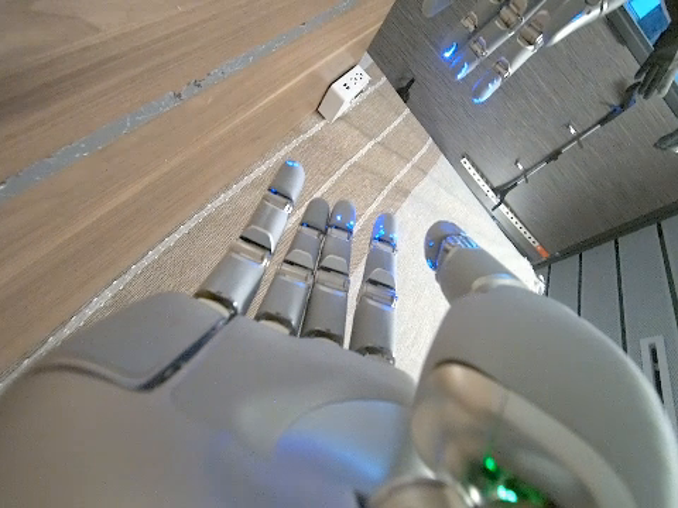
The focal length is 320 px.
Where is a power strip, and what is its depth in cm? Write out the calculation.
Position in the image: (348, 89)
Edge pixels: (321, 115), (365, 71)
Apparent size = sqrt((365 - 321)^2 + (115 - 71)^2) = 62 px
Real size: about 15.5 cm
Distance from the camera = focal length * real size / apparent size = 320 * 15.5 / 62 = 80.0 cm
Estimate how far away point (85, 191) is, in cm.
26.5
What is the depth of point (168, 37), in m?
0.224
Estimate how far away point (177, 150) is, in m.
0.344
